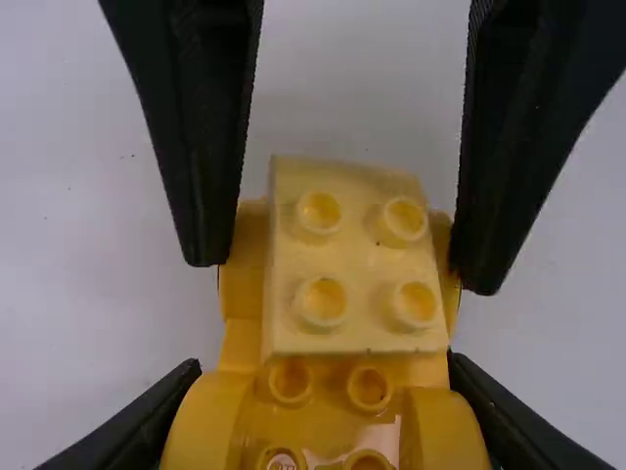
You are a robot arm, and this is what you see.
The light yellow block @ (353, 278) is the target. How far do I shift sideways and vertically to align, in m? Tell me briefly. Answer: 0.01 meters right and 0.03 meters up should do it.
